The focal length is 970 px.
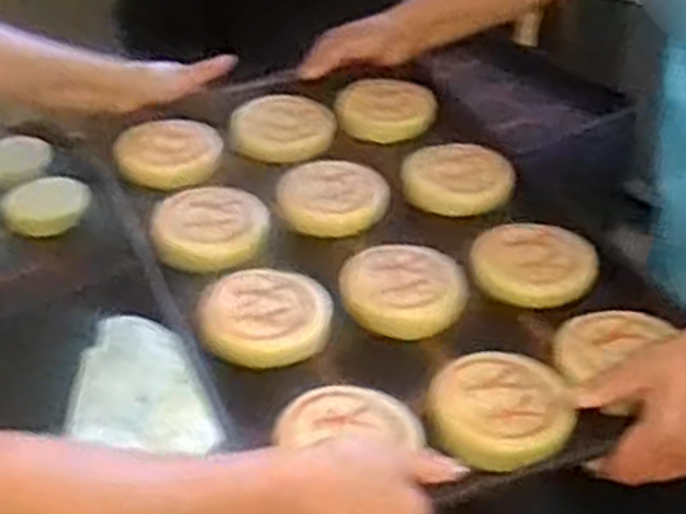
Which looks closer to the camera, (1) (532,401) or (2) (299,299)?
(1) (532,401)

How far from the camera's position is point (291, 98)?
41.62 inches

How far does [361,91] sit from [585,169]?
0.525 meters

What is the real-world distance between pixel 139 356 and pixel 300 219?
28.9cm

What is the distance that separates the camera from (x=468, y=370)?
74.0cm

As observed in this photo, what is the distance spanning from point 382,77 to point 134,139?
0.303 metres

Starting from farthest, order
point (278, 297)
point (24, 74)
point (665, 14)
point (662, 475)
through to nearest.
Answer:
point (665, 14), point (24, 74), point (278, 297), point (662, 475)

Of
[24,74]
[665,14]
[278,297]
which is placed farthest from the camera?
[665,14]

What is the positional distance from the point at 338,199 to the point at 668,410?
379mm

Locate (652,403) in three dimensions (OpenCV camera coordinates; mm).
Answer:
(213, 101, 674)

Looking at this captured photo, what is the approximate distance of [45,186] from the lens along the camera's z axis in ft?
3.814

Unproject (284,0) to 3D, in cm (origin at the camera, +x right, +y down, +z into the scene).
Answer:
(-16.1, -69.3, 265.0)

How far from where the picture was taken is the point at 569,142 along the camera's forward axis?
4.815 ft

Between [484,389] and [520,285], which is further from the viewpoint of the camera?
[520,285]

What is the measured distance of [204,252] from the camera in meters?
0.855

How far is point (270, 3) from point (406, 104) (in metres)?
1.708

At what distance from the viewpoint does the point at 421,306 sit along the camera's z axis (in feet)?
2.631

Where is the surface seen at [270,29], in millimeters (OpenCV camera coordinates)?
(-200, -622, 2669)

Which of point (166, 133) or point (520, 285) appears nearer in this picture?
point (520, 285)

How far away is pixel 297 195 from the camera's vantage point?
3.011 ft

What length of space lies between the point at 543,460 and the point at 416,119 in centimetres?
49.2

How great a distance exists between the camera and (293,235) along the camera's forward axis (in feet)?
3.090

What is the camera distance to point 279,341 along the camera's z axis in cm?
75.8
